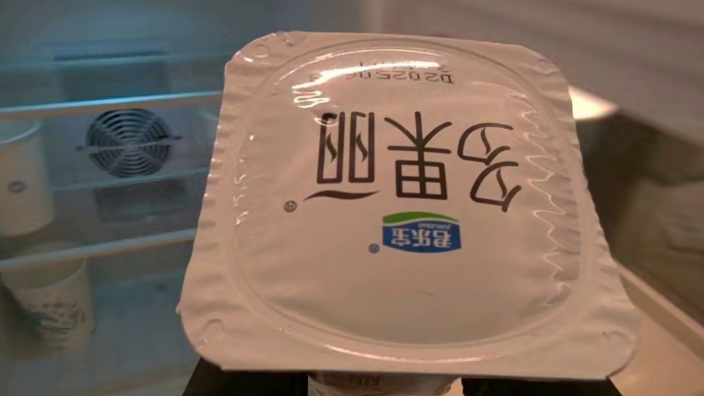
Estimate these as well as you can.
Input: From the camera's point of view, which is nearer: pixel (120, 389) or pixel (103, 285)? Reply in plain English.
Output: I'd say pixel (120, 389).
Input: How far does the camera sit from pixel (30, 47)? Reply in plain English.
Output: Approximately 408 mm.
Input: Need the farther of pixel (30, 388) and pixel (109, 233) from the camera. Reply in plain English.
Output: It's pixel (109, 233).
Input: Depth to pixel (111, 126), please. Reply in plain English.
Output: Close to 447 mm.
